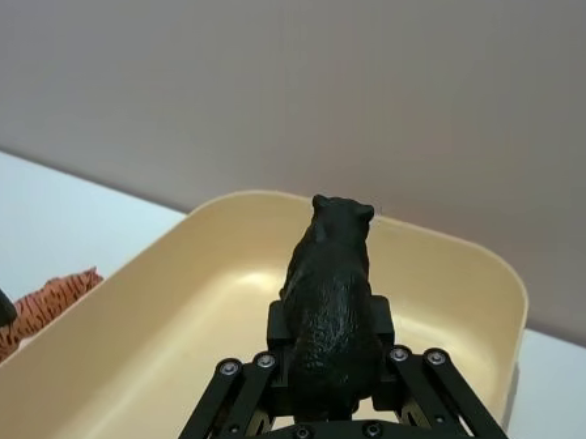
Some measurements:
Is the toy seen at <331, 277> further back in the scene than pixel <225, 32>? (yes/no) No
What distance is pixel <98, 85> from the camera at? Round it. 48 centimetres
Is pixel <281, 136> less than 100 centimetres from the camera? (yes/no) Yes
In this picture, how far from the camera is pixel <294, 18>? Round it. 34 centimetres
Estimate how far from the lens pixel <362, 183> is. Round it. 39 centimetres
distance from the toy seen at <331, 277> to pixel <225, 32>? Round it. 27 centimetres
